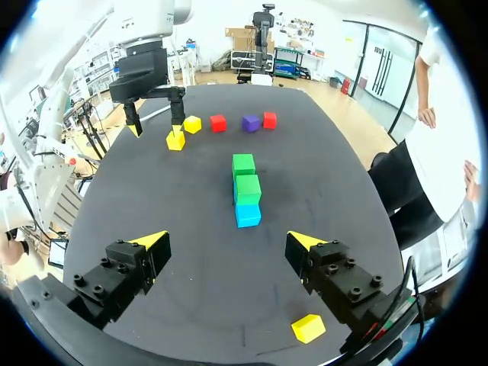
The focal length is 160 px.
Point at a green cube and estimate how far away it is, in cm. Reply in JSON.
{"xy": [248, 194], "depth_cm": 20.0}
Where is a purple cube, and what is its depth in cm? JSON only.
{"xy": [252, 122], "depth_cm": 35.6}
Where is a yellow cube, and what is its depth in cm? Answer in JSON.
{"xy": [192, 123], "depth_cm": 35.4}
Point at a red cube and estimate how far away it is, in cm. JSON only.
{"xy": [217, 121], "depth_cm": 35.7}
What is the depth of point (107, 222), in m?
0.218
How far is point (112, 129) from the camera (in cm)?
177.7
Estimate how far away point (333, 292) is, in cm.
4.3
